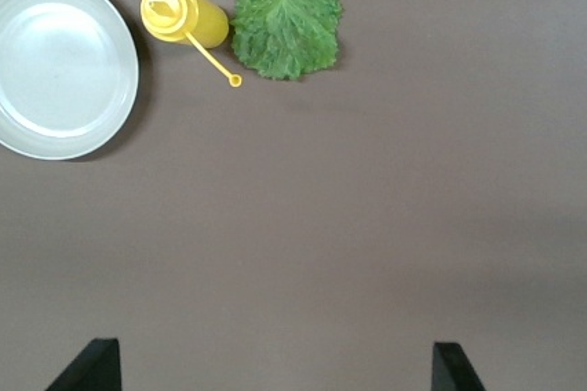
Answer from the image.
Prompt: If the image were flipped horizontally, which would be further left, the yellow squeeze bottle at (177, 14) or the leaf?
Response: the leaf

Prompt: For someone standing in front of the camera and facing it, is the yellow squeeze bottle at (177, 14) to their left or right?
Response: right

